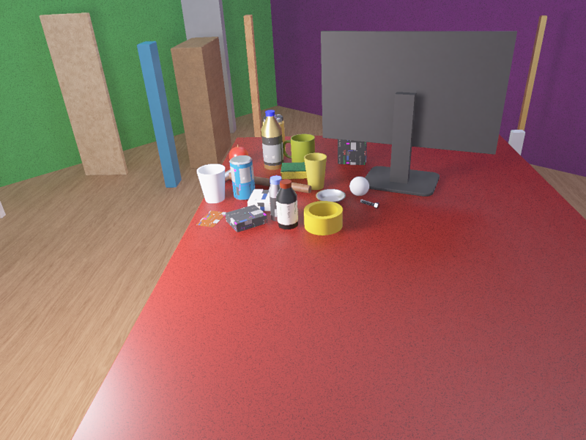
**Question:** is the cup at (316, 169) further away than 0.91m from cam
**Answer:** yep

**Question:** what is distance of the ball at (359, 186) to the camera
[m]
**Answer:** 1.32m

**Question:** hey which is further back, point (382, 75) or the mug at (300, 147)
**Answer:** the mug at (300, 147)

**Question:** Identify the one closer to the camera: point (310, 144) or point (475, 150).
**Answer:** point (475, 150)

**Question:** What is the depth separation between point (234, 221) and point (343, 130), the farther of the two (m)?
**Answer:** 0.23m

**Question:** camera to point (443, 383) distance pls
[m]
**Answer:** 0.74m

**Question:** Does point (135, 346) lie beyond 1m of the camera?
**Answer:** nope

